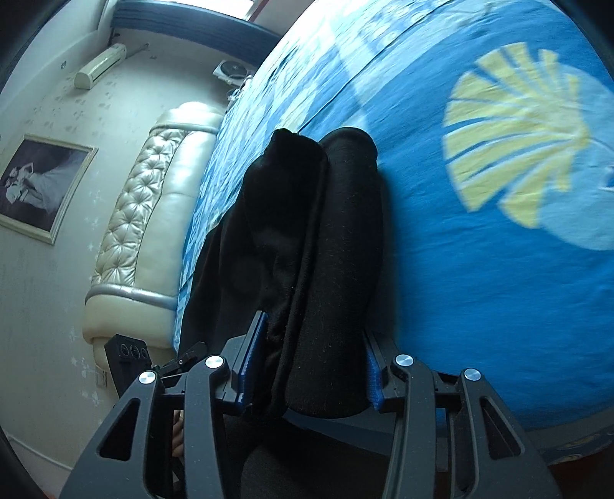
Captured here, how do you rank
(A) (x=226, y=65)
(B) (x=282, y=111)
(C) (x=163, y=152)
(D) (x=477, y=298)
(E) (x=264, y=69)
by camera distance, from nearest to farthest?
(D) (x=477, y=298), (B) (x=282, y=111), (E) (x=264, y=69), (C) (x=163, y=152), (A) (x=226, y=65)

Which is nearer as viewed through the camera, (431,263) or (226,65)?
(431,263)

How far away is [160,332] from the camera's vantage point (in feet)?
3.177

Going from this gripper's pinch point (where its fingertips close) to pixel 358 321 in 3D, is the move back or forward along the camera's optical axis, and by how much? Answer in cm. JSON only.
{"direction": "back", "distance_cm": 2.8}

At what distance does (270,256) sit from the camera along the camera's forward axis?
13.4 cm

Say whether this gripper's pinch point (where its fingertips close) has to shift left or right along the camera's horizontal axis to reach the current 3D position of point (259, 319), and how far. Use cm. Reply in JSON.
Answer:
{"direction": "left", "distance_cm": 2.7}

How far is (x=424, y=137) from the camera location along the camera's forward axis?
12.4 cm

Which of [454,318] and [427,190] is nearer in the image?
[454,318]

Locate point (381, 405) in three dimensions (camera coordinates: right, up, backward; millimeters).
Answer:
(24, -51, -68)

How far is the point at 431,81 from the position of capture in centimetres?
12.1

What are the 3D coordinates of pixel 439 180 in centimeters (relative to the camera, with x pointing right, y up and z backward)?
(7.0, 4.2, -11.3)

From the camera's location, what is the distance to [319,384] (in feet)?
0.295

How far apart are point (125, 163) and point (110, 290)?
43.45 inches

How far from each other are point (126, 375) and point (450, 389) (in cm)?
36.3

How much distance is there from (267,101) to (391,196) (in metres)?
0.613

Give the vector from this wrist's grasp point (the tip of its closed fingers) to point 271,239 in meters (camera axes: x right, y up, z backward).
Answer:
(-0.024, 0.047, -0.005)

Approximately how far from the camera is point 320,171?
131 millimetres

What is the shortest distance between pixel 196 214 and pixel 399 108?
1.239 metres

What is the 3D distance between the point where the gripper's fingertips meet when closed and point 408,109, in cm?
15.9

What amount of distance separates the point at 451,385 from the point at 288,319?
0.269 ft

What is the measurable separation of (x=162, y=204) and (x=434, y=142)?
1.464 metres

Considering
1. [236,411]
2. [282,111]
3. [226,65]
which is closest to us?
[236,411]

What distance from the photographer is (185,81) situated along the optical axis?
182.6 centimetres

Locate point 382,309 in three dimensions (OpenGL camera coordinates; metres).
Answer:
(0.040, -0.030, -0.130)

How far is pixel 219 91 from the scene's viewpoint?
203.0cm

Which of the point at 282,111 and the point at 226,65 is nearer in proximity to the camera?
the point at 282,111

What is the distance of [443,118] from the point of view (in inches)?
4.43
